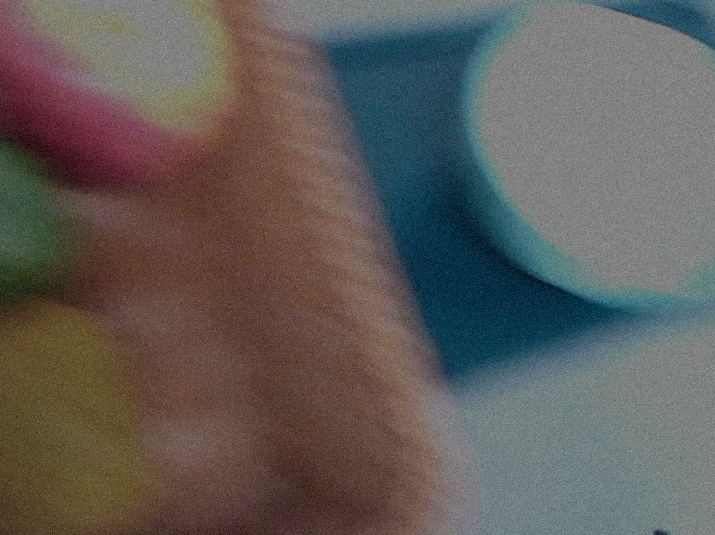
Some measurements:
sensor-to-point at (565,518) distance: 32.3 cm
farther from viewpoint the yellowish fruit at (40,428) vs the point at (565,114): The point at (565,114)
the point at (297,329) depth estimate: 29.0 cm
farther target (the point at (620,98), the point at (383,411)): The point at (620,98)
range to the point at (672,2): 46.3 cm
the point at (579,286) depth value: 34.1 cm
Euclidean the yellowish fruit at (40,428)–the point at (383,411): 9.4 cm
